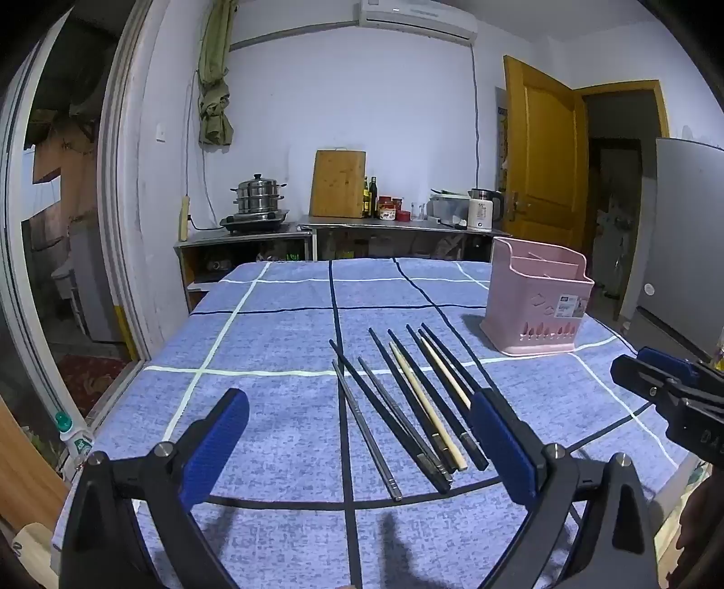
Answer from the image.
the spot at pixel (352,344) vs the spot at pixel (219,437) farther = spot at pixel (352,344)
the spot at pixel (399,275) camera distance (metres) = 0.61
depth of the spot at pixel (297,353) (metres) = 0.33
